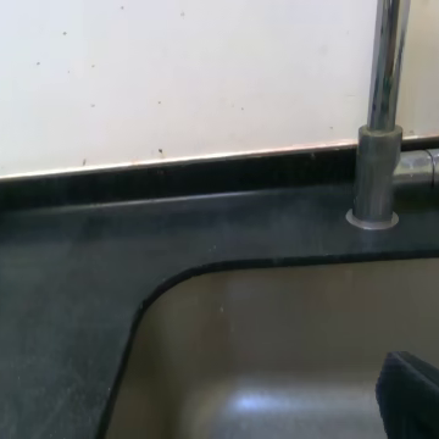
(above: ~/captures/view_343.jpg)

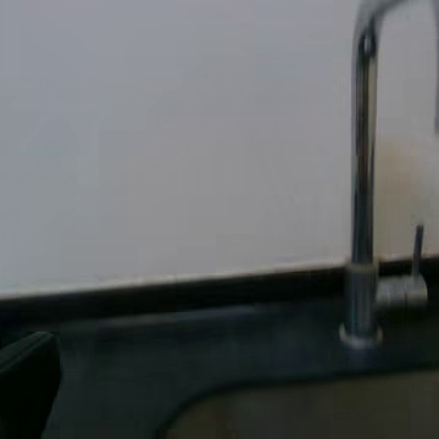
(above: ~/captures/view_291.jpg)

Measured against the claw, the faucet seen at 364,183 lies right.
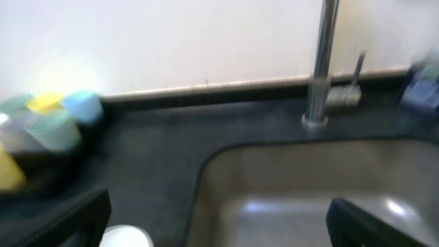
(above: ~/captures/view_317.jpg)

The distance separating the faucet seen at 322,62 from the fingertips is 37.3cm.
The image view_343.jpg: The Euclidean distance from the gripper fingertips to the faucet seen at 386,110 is 34.5cm.
